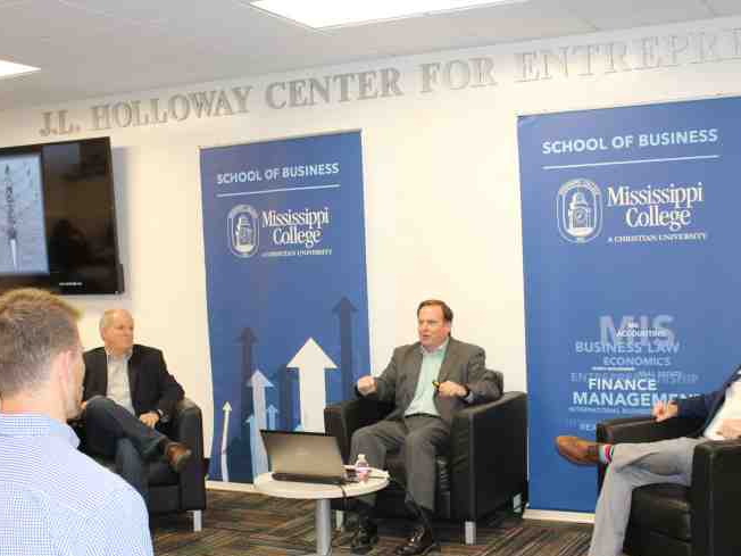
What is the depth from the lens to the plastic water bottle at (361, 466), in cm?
461.7
